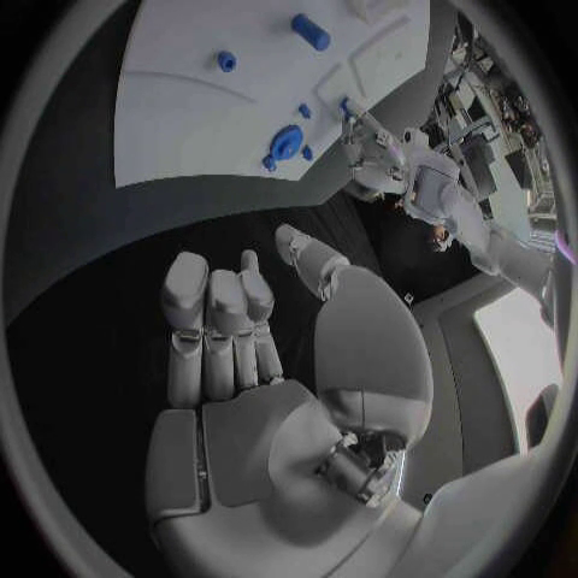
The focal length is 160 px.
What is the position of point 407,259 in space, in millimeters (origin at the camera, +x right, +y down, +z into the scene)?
(2678, -487, 2905)

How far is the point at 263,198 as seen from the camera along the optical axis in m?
0.395

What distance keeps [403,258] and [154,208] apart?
3935 millimetres

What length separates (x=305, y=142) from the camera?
0.265m

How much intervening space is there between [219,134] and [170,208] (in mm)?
128

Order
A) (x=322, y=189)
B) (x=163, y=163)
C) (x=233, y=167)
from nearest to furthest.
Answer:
(x=163, y=163)
(x=233, y=167)
(x=322, y=189)

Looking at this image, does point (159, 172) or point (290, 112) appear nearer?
point (159, 172)

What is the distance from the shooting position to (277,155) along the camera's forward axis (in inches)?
9.28

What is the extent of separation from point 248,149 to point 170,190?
0.125 m

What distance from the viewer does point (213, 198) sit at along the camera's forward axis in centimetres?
27.0

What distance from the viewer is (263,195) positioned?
0.385 m

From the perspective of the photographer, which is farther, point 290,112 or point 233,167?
point 233,167

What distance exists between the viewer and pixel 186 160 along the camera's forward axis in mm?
156

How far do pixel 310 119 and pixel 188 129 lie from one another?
0.623ft

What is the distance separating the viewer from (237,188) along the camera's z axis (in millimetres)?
293

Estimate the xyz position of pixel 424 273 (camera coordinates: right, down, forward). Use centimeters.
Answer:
(317.2, -24.5, 285.5)

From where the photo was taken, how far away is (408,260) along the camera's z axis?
2.905 meters

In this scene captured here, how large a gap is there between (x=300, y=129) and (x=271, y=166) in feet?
0.230

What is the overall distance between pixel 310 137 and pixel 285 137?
79mm

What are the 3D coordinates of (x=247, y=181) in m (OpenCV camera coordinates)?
(-0.072, -0.168, 0.290)

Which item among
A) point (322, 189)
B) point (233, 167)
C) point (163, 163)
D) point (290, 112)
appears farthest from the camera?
point (322, 189)

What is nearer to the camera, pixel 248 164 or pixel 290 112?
pixel 290 112

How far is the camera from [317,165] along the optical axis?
15.37 inches
